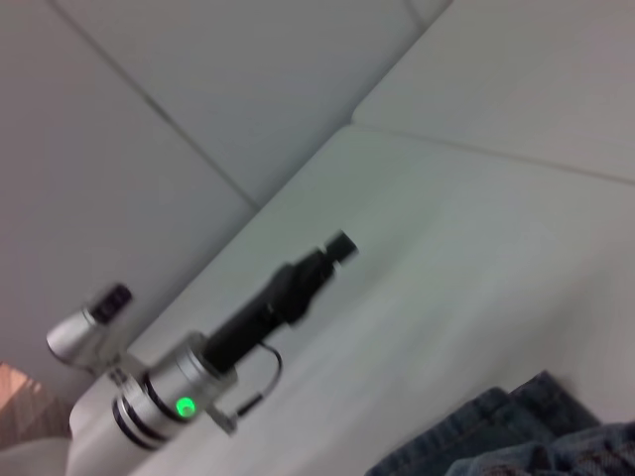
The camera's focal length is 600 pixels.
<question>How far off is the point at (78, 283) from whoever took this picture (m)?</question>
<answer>approx. 0.801 meters</answer>
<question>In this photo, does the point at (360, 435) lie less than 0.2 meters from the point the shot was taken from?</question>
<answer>no</answer>
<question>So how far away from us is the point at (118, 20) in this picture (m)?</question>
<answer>approx. 0.725 meters</answer>
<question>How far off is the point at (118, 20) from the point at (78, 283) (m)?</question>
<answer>approx. 0.338 meters</answer>
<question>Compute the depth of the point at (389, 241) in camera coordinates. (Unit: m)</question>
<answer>approx. 0.662 meters</answer>
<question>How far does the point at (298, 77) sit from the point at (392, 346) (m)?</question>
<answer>approx. 0.467 meters</answer>
